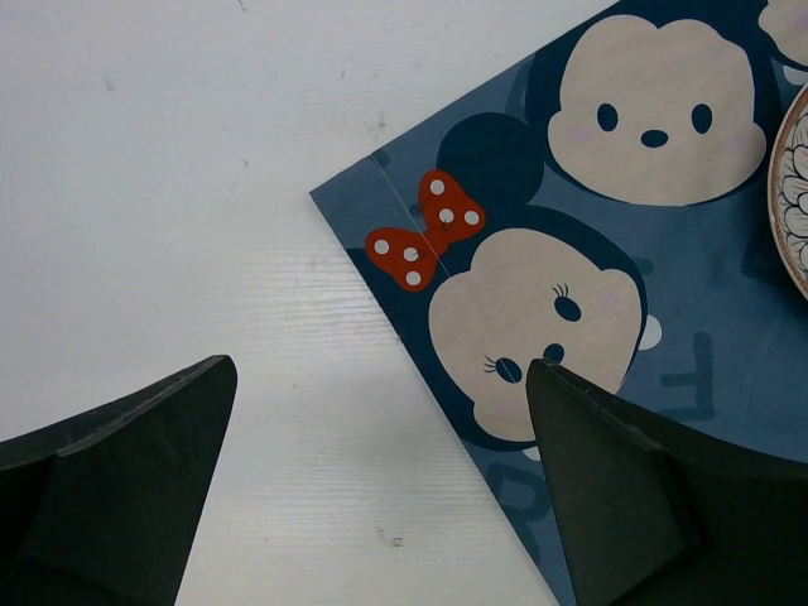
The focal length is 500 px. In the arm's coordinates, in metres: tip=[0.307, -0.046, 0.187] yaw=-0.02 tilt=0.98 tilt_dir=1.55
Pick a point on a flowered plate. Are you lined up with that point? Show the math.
Flowered plate: at (792, 236)
Spot straight below the gripper: (392, 363)
Error right in the image ≈ 0.248 m
Error up in the image ≈ 0.079 m
Image right, in the arm's axes = (cos(yaw), sin(yaw)) = (cos(-0.02), sin(-0.02)) = (1.000, -0.020)
Image up, in the arm's axes = (-sin(yaw), cos(yaw)) = (0.020, 1.000)
Move = error right × image right + error up × image up = 0.248 × (1.000, -0.020) + 0.079 × (0.020, 1.000) = (0.250, 0.074) m
Goal = tip + move = (0.307, -0.046) + (0.250, 0.074) = (0.557, 0.028) m
Length of the move = √(0.250² + 0.074²) = 0.261 m
Lined up (within 0.02 m)? 0.261 ≥ 0.02, so no
